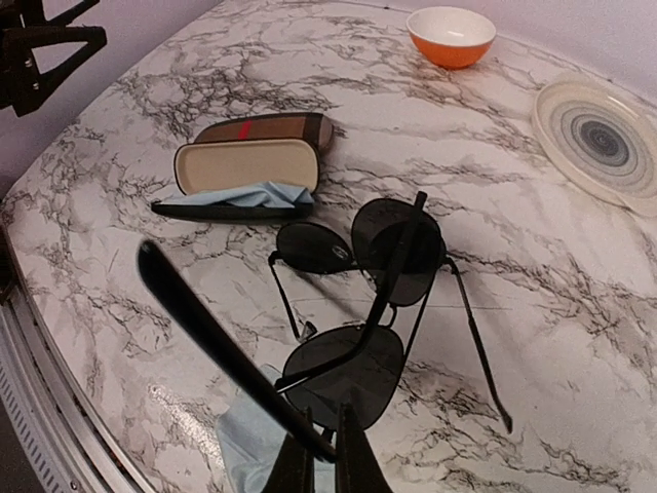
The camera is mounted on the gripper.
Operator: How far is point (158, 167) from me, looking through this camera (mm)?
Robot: 414 mm
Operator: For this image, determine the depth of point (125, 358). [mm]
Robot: 290 mm
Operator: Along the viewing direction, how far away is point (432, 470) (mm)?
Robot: 206 mm
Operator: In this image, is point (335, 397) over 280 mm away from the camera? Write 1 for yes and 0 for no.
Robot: 0
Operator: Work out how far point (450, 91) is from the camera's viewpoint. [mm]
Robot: 385 mm
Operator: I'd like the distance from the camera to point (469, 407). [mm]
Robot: 223 mm
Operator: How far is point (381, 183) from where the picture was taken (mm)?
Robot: 334 mm
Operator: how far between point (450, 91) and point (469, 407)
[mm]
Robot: 347 mm
